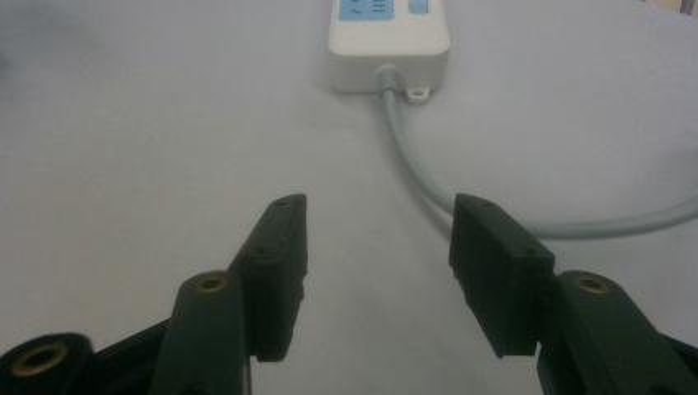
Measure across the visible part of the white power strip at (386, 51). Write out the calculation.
Physical size ≈ 6.5 cm
Edges: (331, 51), (446, 51)
Size in the image = 446 − 331 = 115 px
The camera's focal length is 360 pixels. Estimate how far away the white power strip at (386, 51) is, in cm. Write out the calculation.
Distance from the camera = focal length × physical size ÷ size in the image = 360 × 6.5 ÷ 115 = 20.3 cm
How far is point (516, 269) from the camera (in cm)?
7.0
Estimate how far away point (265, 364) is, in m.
0.143
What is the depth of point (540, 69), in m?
0.233
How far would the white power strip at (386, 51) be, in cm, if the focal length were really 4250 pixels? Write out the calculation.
Distance from the camera = focal length × physical size ÷ size in the image = 4250 × 6.5 ÷ 115 = 240.2 cm
